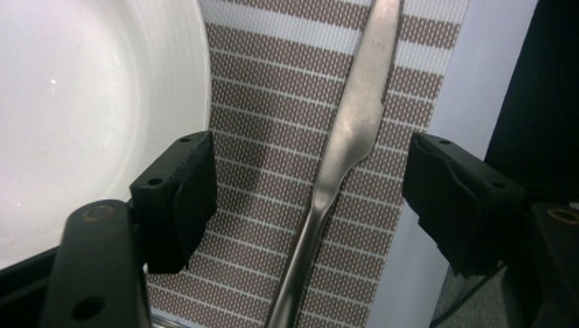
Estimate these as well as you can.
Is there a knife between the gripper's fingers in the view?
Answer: Yes, there is.
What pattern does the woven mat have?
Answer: Stripes
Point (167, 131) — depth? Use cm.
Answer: About 12.6 cm
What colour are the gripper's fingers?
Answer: Black
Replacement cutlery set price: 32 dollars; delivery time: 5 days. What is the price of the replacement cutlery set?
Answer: The replacement cutlery set costs 32 dollars.
